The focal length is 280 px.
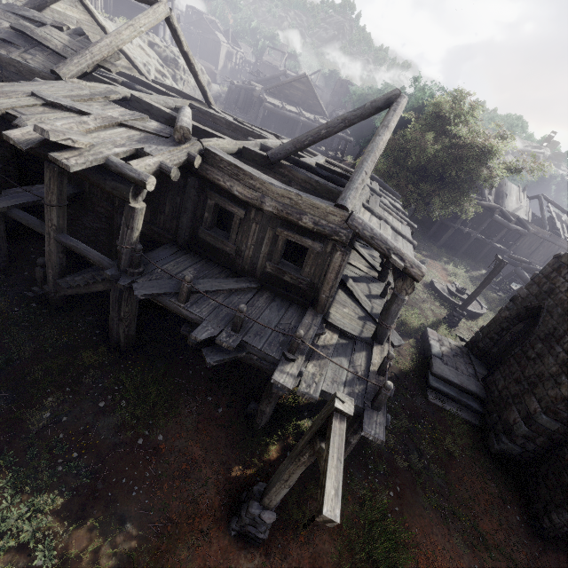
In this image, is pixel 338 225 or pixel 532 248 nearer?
pixel 338 225

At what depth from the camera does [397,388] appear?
11820 millimetres

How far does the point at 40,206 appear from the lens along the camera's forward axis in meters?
10.4

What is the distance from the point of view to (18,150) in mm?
9758

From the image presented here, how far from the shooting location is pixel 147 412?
298 inches

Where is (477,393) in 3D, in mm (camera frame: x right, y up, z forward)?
(8247, -4683, 12133)

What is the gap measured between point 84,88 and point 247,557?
1281cm

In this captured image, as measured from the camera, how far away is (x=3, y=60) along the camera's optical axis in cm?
859

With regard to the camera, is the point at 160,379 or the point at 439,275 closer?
the point at 160,379

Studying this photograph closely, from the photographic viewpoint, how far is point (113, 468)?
6.38 metres

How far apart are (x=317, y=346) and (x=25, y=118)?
8.35 metres

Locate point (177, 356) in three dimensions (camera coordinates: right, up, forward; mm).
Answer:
(-3413, -2328, 9141)

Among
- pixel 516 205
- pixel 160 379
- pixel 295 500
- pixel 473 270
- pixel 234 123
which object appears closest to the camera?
pixel 295 500

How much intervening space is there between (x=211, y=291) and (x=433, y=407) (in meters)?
10.2

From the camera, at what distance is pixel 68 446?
6348 millimetres

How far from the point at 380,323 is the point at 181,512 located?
664 centimetres

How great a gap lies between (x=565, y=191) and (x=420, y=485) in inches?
3298

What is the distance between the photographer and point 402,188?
2055cm

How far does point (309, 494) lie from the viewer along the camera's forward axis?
23.9 feet

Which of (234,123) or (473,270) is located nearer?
(234,123)

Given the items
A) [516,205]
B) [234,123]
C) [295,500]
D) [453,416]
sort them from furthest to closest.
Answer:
[516,205] > [234,123] > [453,416] > [295,500]

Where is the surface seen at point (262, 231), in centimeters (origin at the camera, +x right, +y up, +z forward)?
(-63, 152, 818)

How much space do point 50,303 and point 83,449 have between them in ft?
15.4
